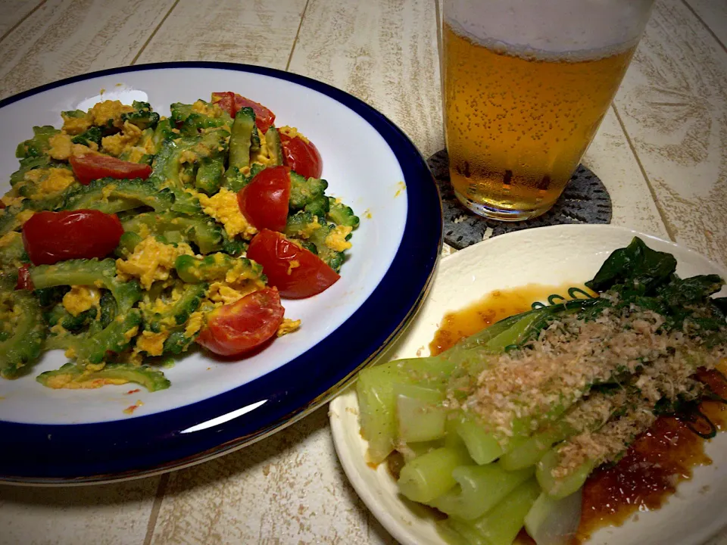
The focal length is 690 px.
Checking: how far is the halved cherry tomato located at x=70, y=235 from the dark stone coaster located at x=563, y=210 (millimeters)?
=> ~249 millimeters
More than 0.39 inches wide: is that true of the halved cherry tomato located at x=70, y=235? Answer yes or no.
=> yes
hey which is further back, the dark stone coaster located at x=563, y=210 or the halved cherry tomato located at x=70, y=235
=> the dark stone coaster
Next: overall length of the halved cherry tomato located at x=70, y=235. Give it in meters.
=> ~0.043 meters
